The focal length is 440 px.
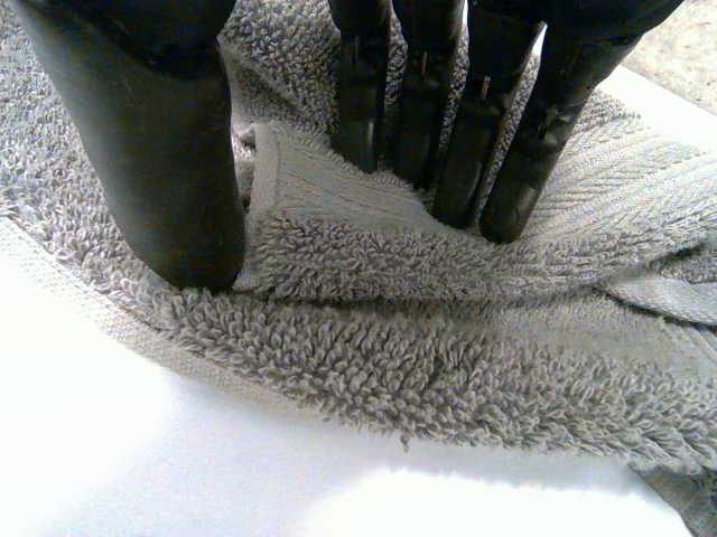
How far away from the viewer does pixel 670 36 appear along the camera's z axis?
1.662 feet

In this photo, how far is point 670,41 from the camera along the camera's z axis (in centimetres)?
50.8
